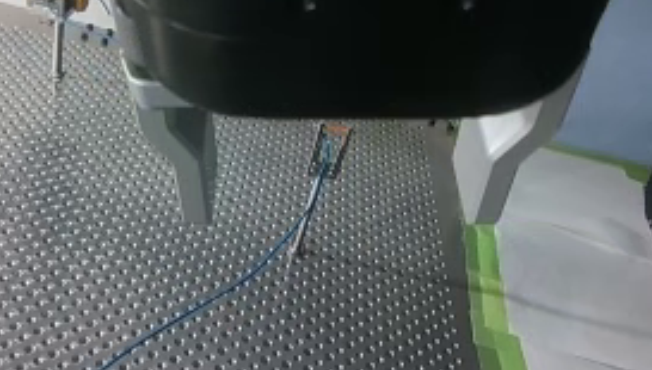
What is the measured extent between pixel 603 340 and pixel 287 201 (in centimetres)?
38.4

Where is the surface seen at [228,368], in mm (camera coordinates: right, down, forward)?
(-87, 164, 642)

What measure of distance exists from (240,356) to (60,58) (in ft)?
1.635

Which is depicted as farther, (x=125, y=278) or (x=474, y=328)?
(x=474, y=328)

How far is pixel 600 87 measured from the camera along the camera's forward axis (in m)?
1.301

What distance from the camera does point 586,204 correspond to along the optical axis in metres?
1.056

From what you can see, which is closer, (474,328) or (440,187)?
(474,328)

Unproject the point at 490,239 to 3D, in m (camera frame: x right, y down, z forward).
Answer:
(0.202, 0.067, 0.905)

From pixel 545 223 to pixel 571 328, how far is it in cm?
19.0

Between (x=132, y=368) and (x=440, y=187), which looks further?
(x=440, y=187)

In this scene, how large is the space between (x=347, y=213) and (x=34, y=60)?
468 millimetres

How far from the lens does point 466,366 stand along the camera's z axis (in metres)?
0.724

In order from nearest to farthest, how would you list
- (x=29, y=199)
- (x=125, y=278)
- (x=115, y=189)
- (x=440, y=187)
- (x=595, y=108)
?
(x=125, y=278), (x=29, y=199), (x=115, y=189), (x=440, y=187), (x=595, y=108)

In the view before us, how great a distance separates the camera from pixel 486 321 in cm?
78.5

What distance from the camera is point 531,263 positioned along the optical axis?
0.898 metres

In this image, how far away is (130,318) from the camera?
65.5 centimetres

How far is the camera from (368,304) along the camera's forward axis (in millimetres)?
756

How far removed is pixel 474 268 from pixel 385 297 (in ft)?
0.448

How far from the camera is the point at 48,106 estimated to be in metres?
0.879

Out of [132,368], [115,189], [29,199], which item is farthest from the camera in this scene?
[115,189]

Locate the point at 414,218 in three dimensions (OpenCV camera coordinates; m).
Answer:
(0.108, 0.041, 0.898)

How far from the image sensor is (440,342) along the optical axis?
74.0cm

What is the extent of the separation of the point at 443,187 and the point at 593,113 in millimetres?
436
